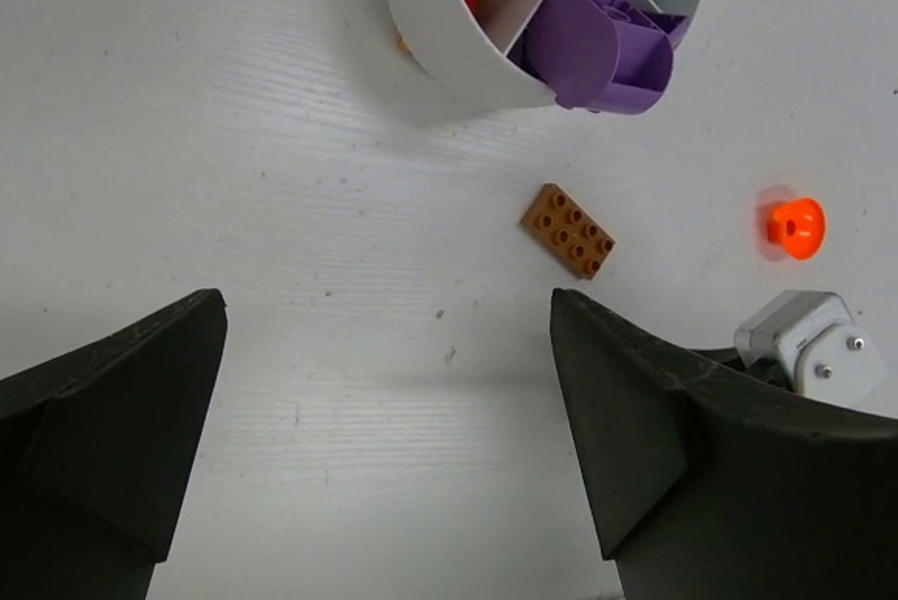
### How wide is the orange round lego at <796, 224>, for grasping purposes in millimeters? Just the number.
46

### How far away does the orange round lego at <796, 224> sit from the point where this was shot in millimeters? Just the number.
453

